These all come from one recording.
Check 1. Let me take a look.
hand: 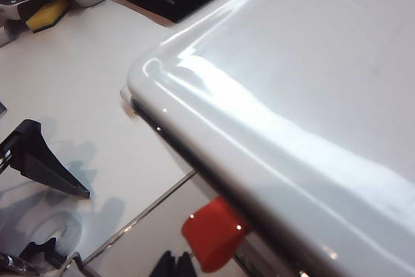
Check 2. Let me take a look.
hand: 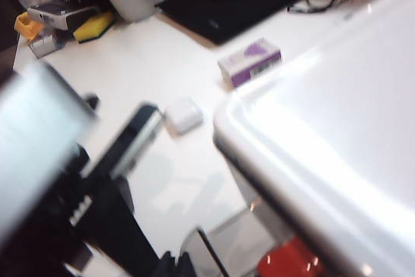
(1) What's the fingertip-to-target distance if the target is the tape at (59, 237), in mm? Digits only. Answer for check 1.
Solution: 248
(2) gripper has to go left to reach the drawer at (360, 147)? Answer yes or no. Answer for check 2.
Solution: No.
